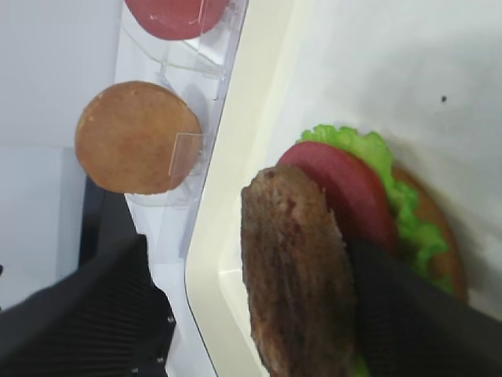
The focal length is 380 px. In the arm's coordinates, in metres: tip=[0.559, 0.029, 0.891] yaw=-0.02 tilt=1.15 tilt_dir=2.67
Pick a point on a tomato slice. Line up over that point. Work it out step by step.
Tomato slice: pixel (345, 192)
Where the gripper would land: (287, 252)
Offset right in the image ≈ 0.004 m
Offset up in the image ≈ 0.020 m
Image right, in the arm's axes = (cos(yaw), sin(yaw)) = (cos(-0.02), sin(-0.02)) = (1.000, -0.020)
Image up, in the arm's axes = (-sin(yaw), cos(yaw)) = (0.020, 1.000)
Move = offset right × image right + offset up × image up = 0.004 × (1.000, -0.020) + 0.020 × (0.020, 1.000) = (0.004, 0.020) m
Target = tip + move = (0.559, 0.029) + (0.004, 0.020) = (0.563, 0.049) m
Distance to move = √(0.004² + 0.020²) = 0.02040 m
Lined up to begin with (within 0.02 m)? 0.02040 ≥ 0.02, so no
